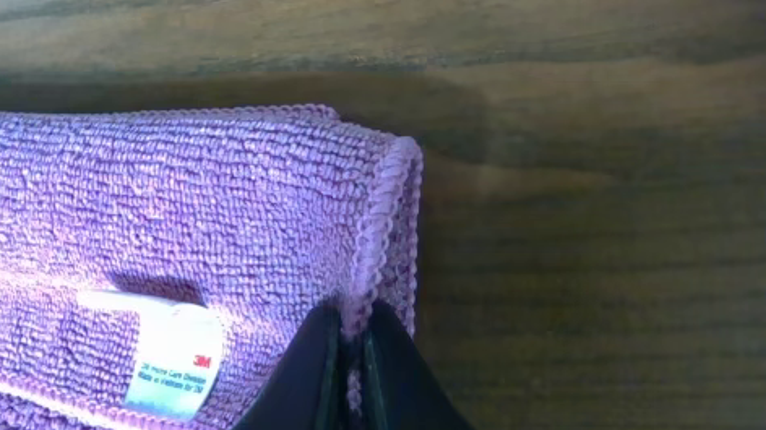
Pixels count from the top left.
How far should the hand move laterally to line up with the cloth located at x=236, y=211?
That's 2.1 centimeters left.
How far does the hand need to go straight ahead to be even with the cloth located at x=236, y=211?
1.6 centimeters more.
